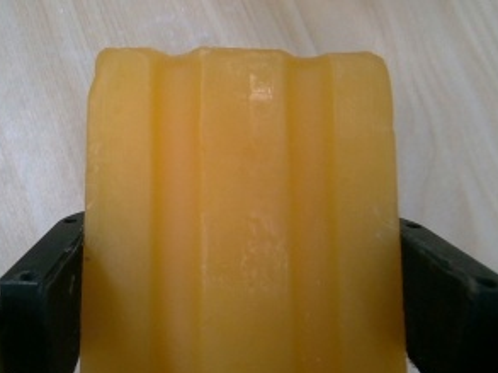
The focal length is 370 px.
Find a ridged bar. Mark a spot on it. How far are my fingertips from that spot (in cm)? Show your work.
Where the fingertips would meet: at (227, 225), depth ≈ 11.2 cm
Ridged bar: at (238, 239), depth ≈ 7.4 cm
Forward = object depth - fingertip depth = 7.4 - 11.2 = -3.8 cm
Right of the fingertips ≈ -0.1 cm
Down from the fingertips ≈ 0.0 cm
Straight-line distance = sqrt(forward^2 + right^2 + down^2) = sqrt((-3.8)^2 + (-0.1)^2 + 0.0^2) = 3.8 cm
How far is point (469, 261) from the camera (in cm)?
6.9
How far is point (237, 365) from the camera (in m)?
0.072
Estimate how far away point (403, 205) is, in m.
0.138
